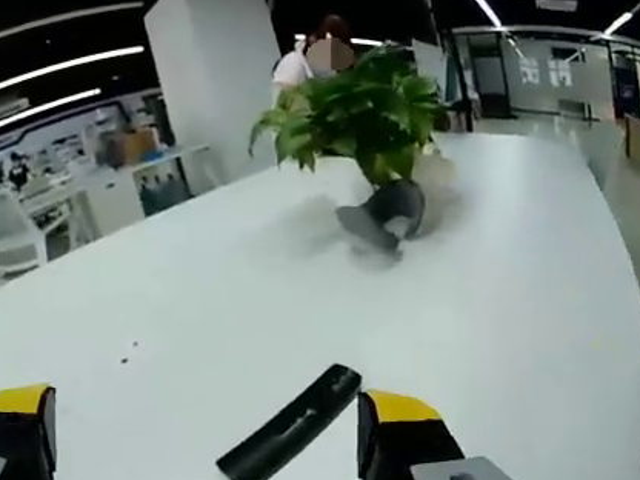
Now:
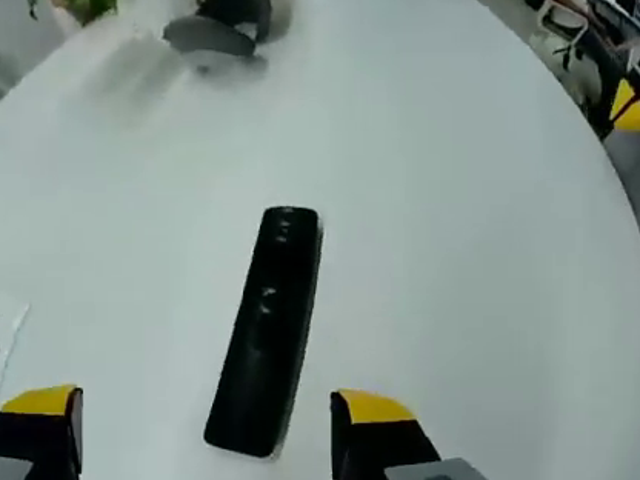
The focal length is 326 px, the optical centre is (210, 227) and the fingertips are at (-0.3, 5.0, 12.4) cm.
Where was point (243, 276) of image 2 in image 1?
[293, 397]
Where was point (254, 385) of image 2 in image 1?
[262, 453]
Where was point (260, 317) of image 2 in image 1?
[291, 422]
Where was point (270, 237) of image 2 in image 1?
[327, 382]
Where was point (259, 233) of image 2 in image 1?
[320, 376]
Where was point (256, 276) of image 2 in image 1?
[304, 400]
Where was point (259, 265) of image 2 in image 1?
[310, 394]
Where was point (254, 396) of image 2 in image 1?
[262, 458]
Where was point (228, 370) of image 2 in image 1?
[253, 438]
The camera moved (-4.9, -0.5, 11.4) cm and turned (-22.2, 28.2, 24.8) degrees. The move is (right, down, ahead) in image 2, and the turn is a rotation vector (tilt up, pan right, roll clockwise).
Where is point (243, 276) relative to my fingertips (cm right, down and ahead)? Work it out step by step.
In image 1: (293, 397)
Lens distortion: too large to triangulate
Depth by eye ≈ 20.6 cm
Right of the camera = (x − centre x) × depth / focal length = (243 − 210) × 20.6 / 326 = 2.1 cm
Down from the camera = (y − centre y) × depth / focal length = (276 − 227) × 20.6 / 326 = 3.1 cm
From the fingertips = (right, down, depth) − fingertips = (2.1, 3.1, 20.6) − (-0.3, 5.0, 12.4) = (2.4, -1.9, 8.2) cm
Between the fingers? no
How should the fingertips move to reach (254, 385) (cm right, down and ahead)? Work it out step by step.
In image 1: (262, 453)
Lens distortion: too large to triangulate
Depth by eye ≈ 15.6 cm
Right of the camera ≈ 2.3 cm
Down from the camera ≈ 8.3 cm
From the fingertips = (right, down, depth) − fingertips = (2.3, 8.3, 15.6) − (-0.3, 5.0, 12.4) = (2.6, 3.3, 3.2) cm
Between the fingers? no
